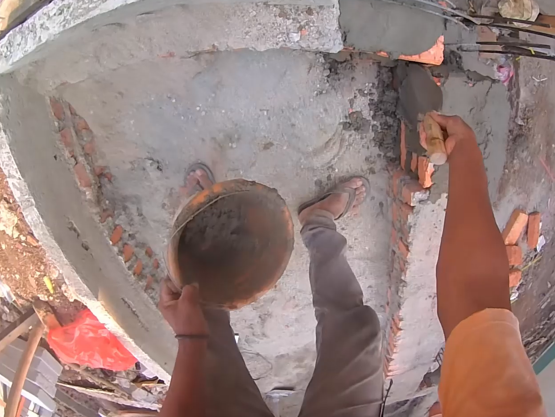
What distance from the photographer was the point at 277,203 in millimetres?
519

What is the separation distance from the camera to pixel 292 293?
1076mm

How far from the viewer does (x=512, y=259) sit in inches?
31.77

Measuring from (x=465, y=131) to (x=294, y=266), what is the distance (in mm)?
763

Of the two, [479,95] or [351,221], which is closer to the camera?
[479,95]

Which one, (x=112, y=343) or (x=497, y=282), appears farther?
(x=112, y=343)

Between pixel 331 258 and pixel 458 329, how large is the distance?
0.490 m

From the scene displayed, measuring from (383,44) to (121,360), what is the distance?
1238 millimetres

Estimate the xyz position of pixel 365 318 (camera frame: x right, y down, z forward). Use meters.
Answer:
(0.174, 0.220, 0.496)

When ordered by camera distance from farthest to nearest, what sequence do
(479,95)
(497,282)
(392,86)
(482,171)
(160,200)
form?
1. (160,200)
2. (392,86)
3. (479,95)
4. (482,171)
5. (497,282)

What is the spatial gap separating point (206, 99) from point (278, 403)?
193.8 cm

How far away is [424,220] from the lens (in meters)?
0.654

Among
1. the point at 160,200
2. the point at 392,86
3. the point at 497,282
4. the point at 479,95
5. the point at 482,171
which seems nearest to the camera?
the point at 497,282

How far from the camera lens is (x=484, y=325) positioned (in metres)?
0.173

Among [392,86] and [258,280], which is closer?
[258,280]

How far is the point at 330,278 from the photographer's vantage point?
2.136 feet

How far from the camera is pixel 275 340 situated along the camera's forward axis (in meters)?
1.261

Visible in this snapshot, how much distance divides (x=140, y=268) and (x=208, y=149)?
1.503 feet

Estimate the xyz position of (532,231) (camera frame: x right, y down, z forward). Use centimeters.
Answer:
(113.8, 8.8, 82.3)

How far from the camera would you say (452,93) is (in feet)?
1.577

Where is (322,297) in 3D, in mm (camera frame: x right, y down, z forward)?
(105, 207, 611)

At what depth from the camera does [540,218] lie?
0.834 metres

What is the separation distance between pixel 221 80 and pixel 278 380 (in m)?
1.648
